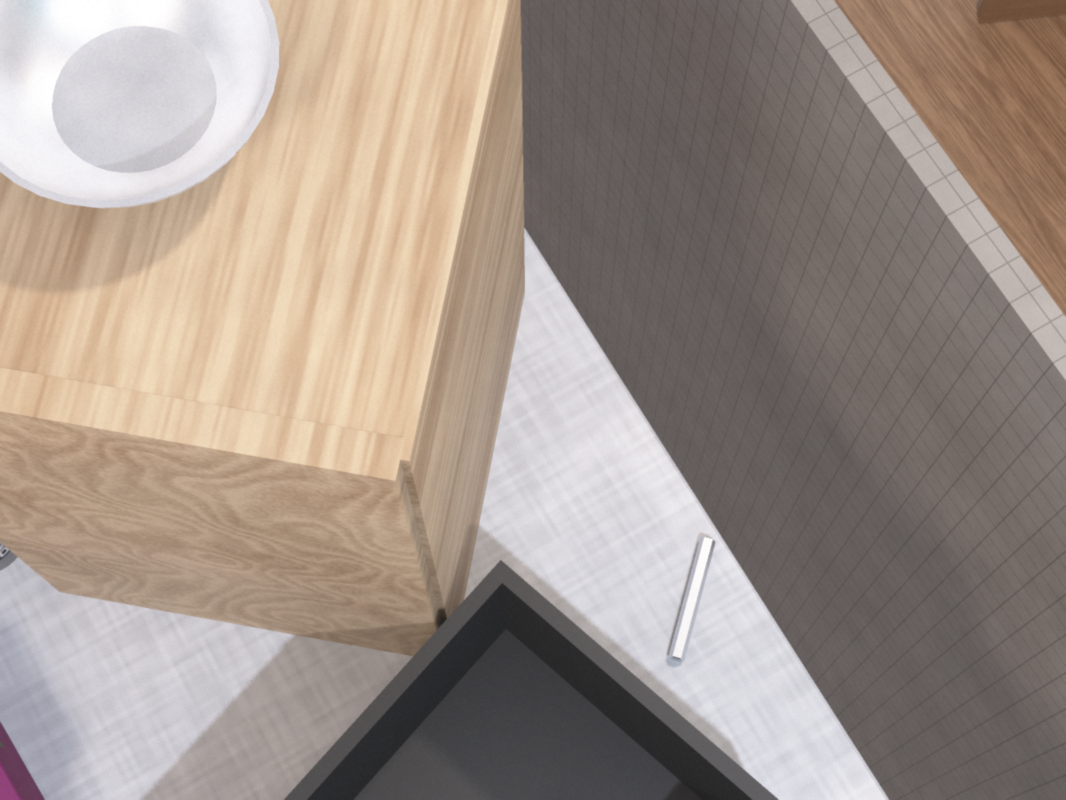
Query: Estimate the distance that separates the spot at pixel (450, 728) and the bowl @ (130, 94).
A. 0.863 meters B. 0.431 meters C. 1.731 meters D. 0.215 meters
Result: B
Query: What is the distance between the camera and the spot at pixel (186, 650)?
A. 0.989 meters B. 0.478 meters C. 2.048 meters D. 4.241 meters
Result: A
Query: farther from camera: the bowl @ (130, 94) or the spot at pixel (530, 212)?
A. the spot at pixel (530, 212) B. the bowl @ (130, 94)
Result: A
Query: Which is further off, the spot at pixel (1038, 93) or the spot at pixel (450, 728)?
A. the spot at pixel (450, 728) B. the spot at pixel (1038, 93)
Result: B
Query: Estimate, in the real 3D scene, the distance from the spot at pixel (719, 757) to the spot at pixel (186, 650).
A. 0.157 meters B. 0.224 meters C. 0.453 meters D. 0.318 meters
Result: D
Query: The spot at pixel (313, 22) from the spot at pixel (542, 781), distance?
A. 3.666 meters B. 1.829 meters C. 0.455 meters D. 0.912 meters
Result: C
